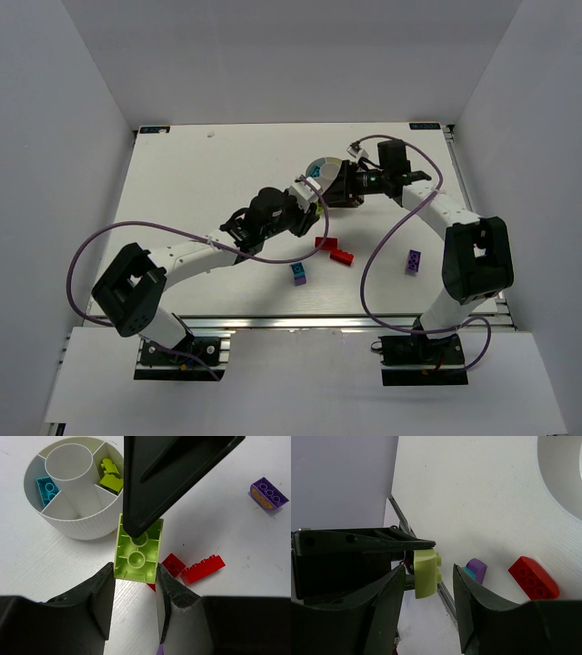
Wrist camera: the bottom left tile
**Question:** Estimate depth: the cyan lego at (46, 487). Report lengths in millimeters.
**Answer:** 276 mm.

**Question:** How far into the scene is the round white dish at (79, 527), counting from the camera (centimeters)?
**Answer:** 24.5 cm.

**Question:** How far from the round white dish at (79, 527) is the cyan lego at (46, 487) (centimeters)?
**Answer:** 9.7 cm.

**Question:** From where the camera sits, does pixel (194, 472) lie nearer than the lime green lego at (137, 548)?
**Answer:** Yes.

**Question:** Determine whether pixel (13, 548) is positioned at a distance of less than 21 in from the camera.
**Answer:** Yes.

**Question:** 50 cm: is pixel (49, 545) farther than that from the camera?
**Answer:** No.

